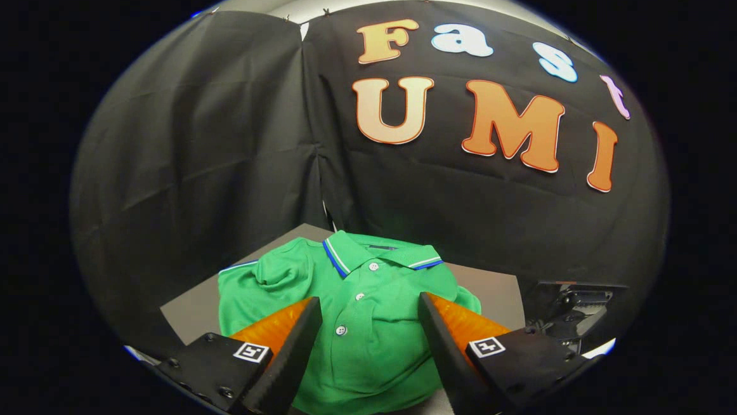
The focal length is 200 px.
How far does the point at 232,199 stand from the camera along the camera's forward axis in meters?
0.609

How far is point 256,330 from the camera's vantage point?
8.6 cm

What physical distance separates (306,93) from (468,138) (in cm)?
69.1

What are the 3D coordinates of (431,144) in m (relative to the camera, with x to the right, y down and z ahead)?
(0.234, -0.268, 0.703)

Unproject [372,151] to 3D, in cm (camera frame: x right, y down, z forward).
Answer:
(1.7, -27.3, 83.6)

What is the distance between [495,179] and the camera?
2.057ft

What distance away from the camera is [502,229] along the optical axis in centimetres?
66.1

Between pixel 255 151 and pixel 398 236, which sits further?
pixel 398 236

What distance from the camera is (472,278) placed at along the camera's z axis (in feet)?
0.873

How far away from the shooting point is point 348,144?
2.865 feet

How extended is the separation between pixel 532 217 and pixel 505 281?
0.523 meters

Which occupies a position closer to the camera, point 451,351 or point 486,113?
point 451,351

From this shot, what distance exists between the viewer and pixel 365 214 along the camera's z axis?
3.198ft

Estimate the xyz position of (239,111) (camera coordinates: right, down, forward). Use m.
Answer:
(-0.437, -0.378, 0.511)

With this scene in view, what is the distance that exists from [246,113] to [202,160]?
0.781 feet

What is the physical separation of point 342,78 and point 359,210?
72.1 centimetres

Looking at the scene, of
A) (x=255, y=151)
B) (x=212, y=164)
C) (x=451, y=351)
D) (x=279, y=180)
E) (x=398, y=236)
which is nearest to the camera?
(x=451, y=351)

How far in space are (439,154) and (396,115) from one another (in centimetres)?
23.8

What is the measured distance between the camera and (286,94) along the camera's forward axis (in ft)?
2.124

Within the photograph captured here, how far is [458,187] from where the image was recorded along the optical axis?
70.9 cm

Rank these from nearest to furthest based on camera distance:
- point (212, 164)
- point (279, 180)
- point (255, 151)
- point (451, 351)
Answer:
point (451, 351) → point (212, 164) → point (255, 151) → point (279, 180)

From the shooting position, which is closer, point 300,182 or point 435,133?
point 435,133

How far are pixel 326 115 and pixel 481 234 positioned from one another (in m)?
0.888
